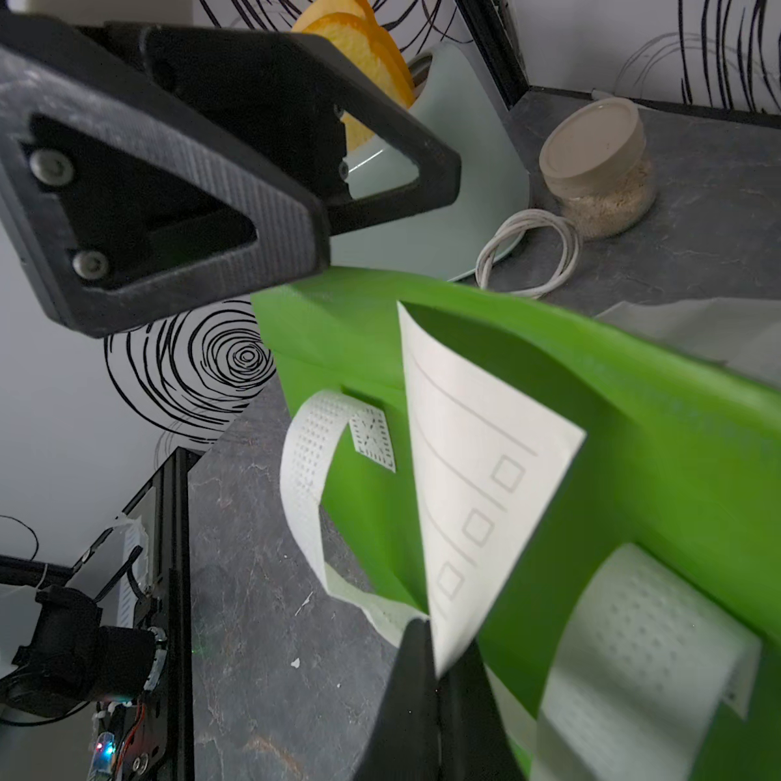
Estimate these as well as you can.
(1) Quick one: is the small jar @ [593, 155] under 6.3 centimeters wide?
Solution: no
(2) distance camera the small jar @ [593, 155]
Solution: 335 millimeters
